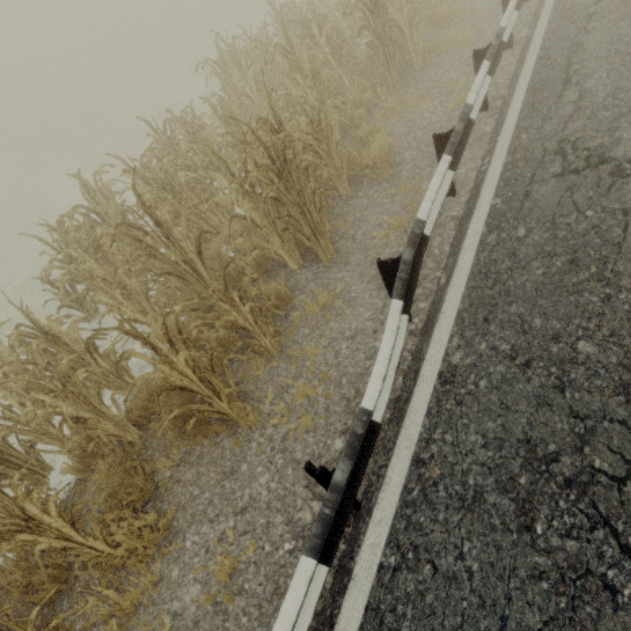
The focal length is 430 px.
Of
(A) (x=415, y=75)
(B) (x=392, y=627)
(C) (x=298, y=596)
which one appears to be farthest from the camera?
(A) (x=415, y=75)

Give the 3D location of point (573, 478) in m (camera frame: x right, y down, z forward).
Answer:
(1.77, 1.12, 2.92)

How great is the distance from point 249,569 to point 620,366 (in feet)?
11.0

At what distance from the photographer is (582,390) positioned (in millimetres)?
3239

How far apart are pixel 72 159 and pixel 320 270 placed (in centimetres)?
1384

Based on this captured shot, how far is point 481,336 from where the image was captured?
392 centimetres

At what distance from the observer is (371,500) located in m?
3.48

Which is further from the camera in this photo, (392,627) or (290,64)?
(290,64)

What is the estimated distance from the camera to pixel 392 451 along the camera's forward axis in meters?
3.64

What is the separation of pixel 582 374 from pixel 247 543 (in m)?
3.10

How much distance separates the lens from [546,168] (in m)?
4.91

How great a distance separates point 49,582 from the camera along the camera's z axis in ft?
13.7

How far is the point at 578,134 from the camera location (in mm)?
5025

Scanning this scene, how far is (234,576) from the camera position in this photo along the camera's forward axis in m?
3.68

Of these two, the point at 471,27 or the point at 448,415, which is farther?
the point at 471,27

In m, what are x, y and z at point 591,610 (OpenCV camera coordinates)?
(1.61, 1.71, 2.49)

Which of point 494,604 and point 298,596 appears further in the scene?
point 494,604

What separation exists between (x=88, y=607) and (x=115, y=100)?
20.0 metres

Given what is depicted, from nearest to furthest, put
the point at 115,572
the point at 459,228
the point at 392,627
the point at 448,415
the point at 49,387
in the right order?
the point at 392,627 < the point at 448,415 < the point at 115,572 < the point at 49,387 < the point at 459,228

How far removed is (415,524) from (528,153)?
4513 millimetres

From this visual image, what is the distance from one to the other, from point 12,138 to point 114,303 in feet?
71.6
